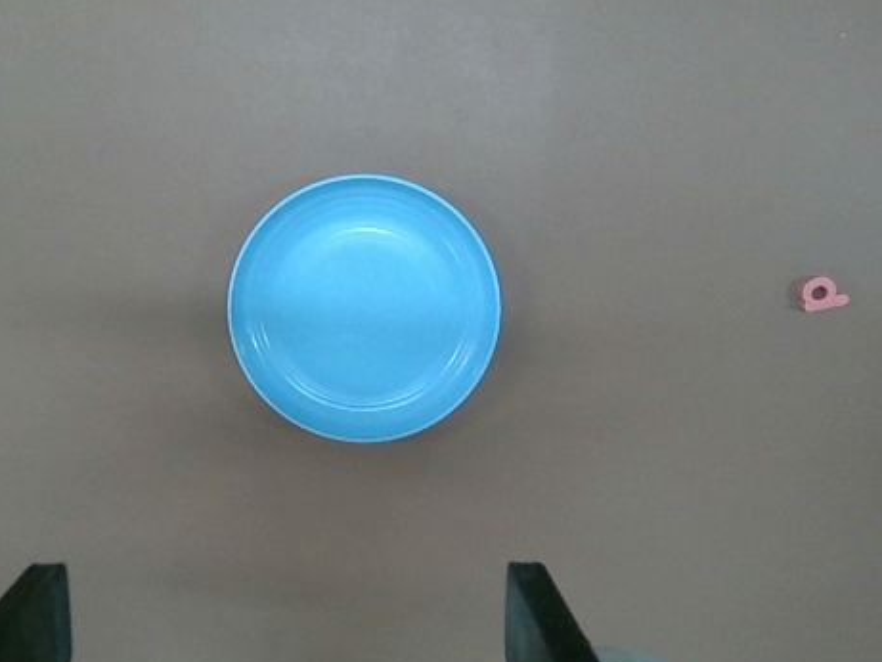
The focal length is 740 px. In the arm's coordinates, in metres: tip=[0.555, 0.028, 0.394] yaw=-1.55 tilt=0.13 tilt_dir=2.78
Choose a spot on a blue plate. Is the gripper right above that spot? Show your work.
Blue plate: pixel (362, 286)
Where the gripper would land: (348, 273)
Error right in the picture ≈ 0.010 m
Error up in the picture ≈ -0.009 m
Picture right, in the arm's axes = (cos(yaw), sin(yaw)) = (cos(-1.55), sin(-1.55)) = (0.021, -1.000)
Picture up, in the arm's axes = (-sin(yaw), cos(yaw)) = (1.000, 0.021)
Move = error right × picture right + error up × picture up = 0.010 × (0.021, -1.000) + (-0.009) × (1.000, 0.021) = (-0.009, -0.010) m
Goal = tip + move = (0.555, 0.028) + (-0.009, -0.010) = (0.546, 0.018) m
Distance to move = √((-0.009)² + (-0.010)²) = 0.013 m
Lined up (within 0.02 m)? 0.013 < 0.02, so yes
